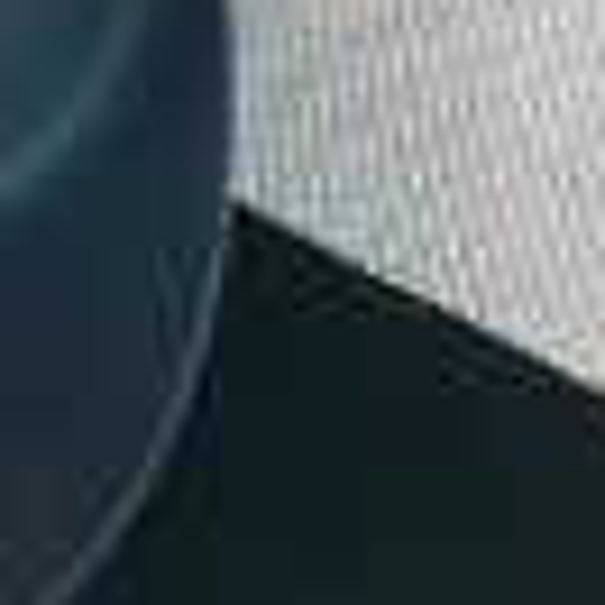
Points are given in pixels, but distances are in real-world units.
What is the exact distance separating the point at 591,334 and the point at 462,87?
3.6cm

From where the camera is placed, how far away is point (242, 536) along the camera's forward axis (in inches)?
6.99

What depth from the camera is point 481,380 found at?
0.170 meters

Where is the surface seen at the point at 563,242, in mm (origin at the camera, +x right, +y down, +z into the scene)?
(38, -7, 169)

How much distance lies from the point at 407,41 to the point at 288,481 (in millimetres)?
54

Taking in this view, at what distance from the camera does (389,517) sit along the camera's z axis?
0.177 metres

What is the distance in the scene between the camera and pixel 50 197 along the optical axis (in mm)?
162

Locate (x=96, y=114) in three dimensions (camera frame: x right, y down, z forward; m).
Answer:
(-0.030, -0.020, 0.159)

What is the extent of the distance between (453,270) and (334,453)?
2.8cm

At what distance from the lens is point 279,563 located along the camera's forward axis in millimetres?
179

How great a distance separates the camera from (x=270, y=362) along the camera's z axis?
0.168m

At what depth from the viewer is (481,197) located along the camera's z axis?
16.6cm

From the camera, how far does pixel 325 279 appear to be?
0.164 metres

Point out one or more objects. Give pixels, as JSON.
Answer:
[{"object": "pot", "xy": [22, 334]}]
